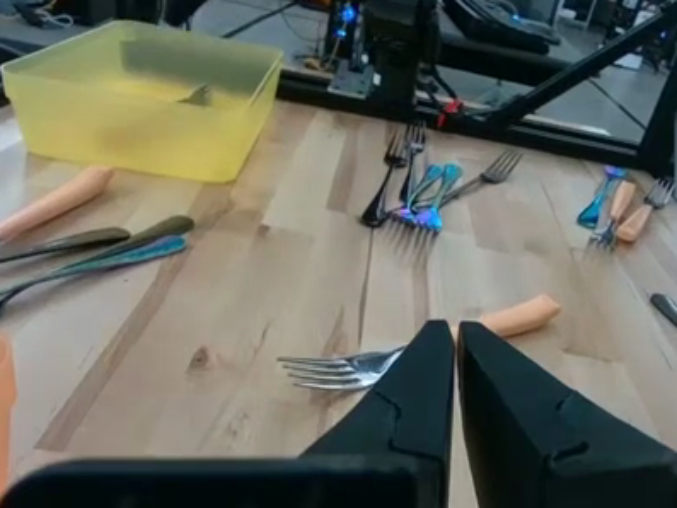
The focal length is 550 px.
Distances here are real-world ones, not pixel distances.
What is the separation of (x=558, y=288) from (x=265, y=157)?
0.303 meters

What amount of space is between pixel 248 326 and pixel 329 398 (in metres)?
0.072

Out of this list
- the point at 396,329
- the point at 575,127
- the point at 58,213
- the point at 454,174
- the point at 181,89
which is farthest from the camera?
the point at 575,127

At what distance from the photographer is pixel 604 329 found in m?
0.377

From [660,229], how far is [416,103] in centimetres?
34.2

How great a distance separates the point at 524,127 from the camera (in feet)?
2.354

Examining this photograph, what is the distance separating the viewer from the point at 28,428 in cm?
26.0

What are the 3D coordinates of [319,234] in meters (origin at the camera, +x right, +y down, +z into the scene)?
(-0.013, -0.015, 0.438)

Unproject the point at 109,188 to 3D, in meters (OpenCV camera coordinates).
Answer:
(-0.176, -0.051, 0.453)

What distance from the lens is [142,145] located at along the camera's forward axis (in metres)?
0.470

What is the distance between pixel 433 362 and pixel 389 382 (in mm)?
10

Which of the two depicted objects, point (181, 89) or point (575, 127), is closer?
point (181, 89)

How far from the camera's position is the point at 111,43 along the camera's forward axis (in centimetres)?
64.0

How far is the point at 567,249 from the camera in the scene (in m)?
0.474

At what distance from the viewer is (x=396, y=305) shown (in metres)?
0.371

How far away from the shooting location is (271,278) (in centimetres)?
38.0

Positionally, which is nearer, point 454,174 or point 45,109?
point 45,109

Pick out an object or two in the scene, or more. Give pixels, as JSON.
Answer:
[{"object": "yellow tray", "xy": [196, 92]}]
